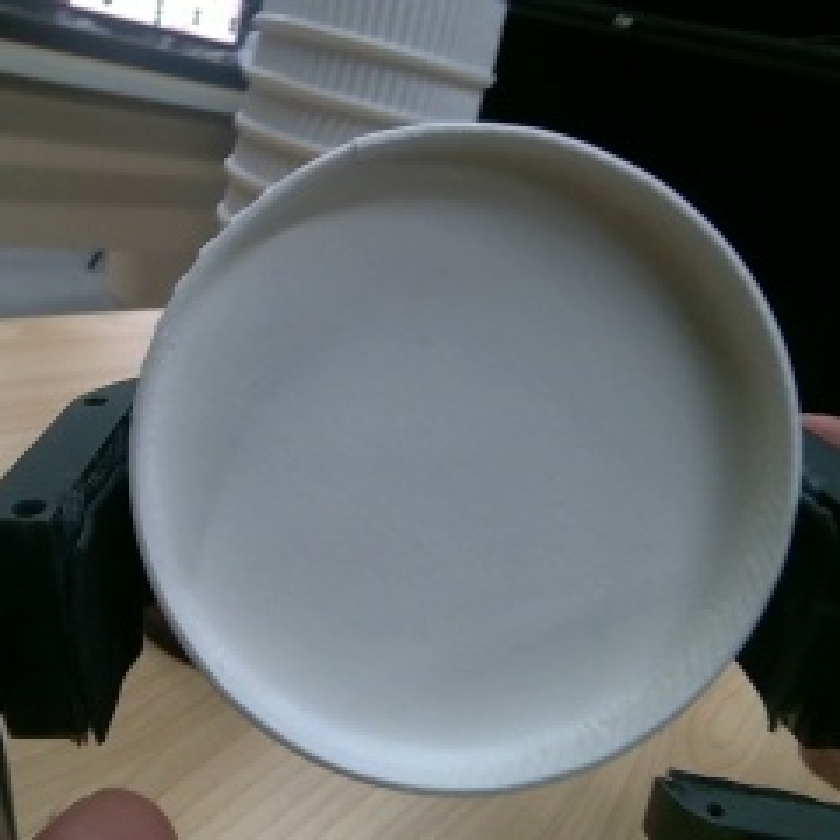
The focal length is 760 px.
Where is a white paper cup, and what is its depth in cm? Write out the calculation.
Location: (470, 435)
Opposite edges: (131, 456), (796, 456)
Span in the image = 796 - 131 = 665 px
Real span ≈ 6.8 cm
Distance = focal length * real span / span in the image = 760 * 6.8 / 665 = 7.8 cm
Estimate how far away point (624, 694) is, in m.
0.080
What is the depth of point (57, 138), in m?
1.599
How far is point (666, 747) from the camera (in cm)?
31.8
